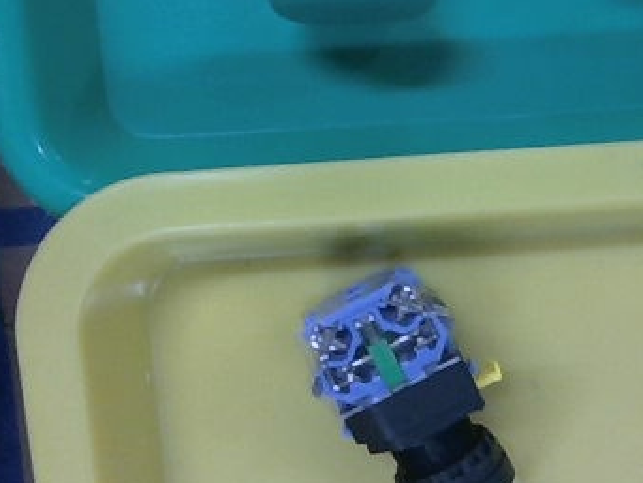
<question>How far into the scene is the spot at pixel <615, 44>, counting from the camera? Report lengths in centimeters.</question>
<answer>24.0</answer>
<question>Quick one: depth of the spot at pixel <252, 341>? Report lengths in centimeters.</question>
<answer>25.5</answer>
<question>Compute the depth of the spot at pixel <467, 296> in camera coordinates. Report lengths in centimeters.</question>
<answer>25.2</answer>
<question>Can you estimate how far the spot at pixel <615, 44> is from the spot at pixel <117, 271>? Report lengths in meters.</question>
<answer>0.150</answer>
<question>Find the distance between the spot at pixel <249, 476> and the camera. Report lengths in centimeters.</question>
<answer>26.2</answer>
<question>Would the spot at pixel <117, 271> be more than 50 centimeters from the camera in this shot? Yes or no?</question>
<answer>No</answer>
